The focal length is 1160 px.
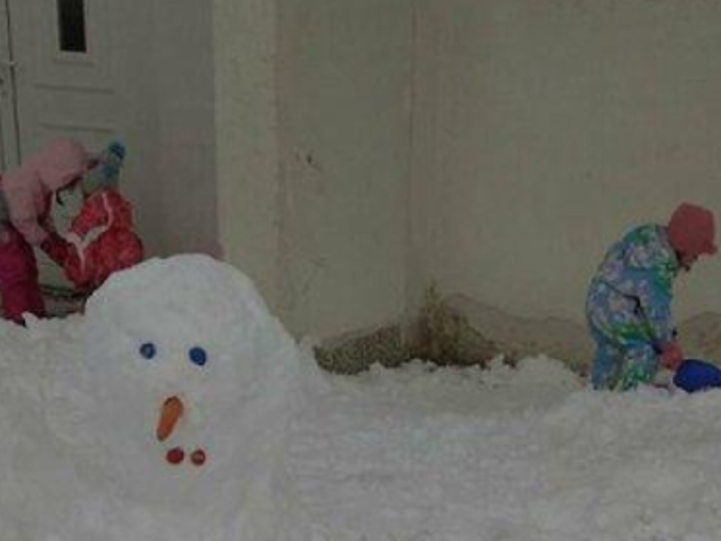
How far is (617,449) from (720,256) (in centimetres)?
181

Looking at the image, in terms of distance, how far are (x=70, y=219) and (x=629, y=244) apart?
316 centimetres

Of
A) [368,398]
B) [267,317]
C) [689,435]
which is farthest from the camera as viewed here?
[368,398]

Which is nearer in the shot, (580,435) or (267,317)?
(267,317)

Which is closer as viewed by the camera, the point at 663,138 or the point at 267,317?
the point at 267,317

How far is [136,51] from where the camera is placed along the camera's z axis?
632 centimetres

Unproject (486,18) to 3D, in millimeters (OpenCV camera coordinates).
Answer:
(628, -1263, 5921)

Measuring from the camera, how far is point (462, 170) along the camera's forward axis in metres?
6.16

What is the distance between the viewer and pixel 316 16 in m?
5.35

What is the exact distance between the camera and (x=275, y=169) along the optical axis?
17.4 feet

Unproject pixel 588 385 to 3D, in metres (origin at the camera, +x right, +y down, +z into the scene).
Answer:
(1.13, 0.57, 5.81)

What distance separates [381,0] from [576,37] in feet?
3.19

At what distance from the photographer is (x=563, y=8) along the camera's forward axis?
5.77 m

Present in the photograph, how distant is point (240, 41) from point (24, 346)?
5.47 ft

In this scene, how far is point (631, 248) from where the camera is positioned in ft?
16.6

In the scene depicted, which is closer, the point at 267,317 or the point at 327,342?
the point at 267,317

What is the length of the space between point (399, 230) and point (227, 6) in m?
1.58

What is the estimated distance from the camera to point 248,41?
5.21m

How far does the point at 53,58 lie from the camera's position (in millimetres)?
6577

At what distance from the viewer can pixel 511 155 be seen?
6.04 metres

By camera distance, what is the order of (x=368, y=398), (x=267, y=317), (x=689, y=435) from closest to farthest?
(x=267, y=317) < (x=689, y=435) < (x=368, y=398)

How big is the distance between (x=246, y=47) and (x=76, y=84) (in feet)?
5.70

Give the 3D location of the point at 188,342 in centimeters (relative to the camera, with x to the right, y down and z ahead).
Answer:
(-36, 15, 242)
